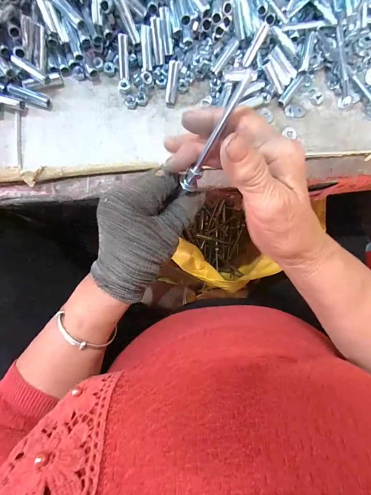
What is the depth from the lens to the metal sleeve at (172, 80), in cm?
30.5
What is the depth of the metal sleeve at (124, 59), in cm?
29.5
